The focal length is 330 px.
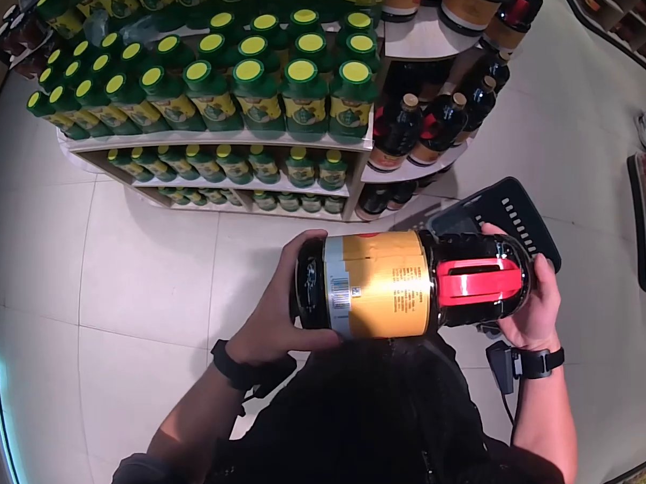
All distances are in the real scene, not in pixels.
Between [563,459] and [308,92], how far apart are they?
66.0cm

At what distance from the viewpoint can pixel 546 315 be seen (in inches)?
12.11

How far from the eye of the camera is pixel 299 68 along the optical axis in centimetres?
47.2

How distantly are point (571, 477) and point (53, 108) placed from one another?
1.16 metres

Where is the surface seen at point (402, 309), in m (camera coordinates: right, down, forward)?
(0.074, 0.062, 0.298)

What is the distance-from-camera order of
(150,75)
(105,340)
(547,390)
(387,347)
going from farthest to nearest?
(105,340)
(150,75)
(387,347)
(547,390)

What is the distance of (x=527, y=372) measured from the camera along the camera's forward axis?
340 mm

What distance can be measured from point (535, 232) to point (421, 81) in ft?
2.26

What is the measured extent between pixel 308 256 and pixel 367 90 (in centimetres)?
33.3

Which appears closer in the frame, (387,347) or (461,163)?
(387,347)

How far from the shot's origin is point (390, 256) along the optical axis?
1.000 ft

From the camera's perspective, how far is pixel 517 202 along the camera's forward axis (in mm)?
1068

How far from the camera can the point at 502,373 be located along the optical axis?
36.6 centimetres

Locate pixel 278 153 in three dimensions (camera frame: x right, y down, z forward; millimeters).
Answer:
(-117, -239, 868)

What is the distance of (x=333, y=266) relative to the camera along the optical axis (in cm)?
30.9

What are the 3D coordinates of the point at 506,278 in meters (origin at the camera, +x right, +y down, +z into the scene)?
(0.189, 0.034, 0.302)

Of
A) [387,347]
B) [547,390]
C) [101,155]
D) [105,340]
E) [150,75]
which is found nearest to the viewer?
[547,390]

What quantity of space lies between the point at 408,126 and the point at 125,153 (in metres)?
0.80

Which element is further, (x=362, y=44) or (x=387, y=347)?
(x=362, y=44)

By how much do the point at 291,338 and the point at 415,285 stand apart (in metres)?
0.13

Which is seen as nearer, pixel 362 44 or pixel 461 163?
pixel 362 44

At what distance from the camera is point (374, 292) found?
0.978 ft

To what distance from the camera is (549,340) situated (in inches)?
12.76
